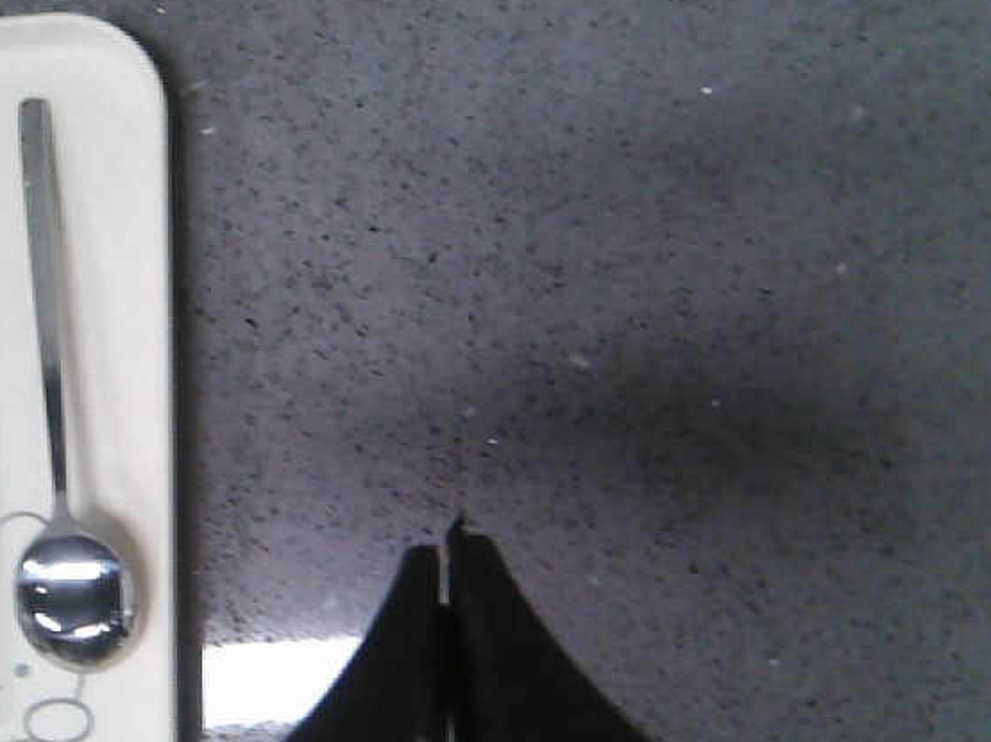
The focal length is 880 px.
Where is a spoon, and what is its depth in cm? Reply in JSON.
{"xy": [72, 583], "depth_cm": 27.1}
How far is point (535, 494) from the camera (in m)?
0.277
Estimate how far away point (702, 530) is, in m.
0.274
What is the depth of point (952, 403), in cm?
27.5
